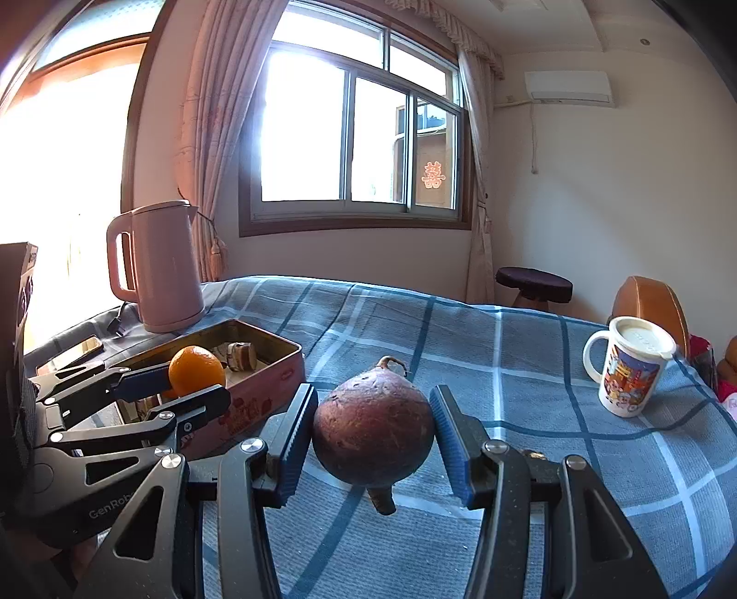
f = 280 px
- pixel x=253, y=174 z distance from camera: 108 centimetres
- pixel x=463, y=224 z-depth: 215 centimetres
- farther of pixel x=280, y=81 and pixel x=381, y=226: pixel x=381, y=226
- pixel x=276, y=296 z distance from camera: 47 centimetres
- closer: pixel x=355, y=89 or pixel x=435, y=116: pixel x=355, y=89
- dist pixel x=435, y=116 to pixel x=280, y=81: 128 centimetres
